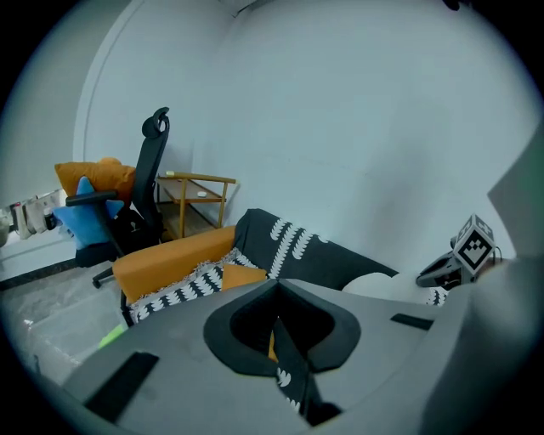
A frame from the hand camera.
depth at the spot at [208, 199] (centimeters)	63
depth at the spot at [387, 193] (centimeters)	36
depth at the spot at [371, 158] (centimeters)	37
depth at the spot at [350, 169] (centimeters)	42
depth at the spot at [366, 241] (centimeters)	42
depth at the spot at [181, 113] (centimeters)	75
